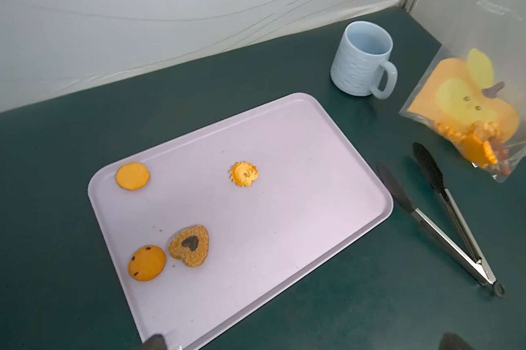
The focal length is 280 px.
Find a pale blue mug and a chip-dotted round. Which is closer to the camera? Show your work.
Pale blue mug: at (365, 61), depth ≈ 48.5 cm
Chip-dotted round: at (146, 262), depth ≈ 34.5 cm
Compare the depths: 34.5 < 48.5
Closer: chip-dotted round
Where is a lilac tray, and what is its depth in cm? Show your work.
Position in the image: (297, 198)
Endpoints: (119, 280), (338, 128)
Span in the image = sqrt((338 - 119)^2 + (280 - 128)^2) = 267 px
True span ≈ 38.7 cm
Distance = focal length * true span / span in the image = 280 * 38.7 / 267 = 40.6 cm
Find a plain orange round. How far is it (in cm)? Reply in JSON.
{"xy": [131, 177], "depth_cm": 39.2}
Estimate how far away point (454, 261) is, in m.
0.415
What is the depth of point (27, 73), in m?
0.399
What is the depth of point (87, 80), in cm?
45.5
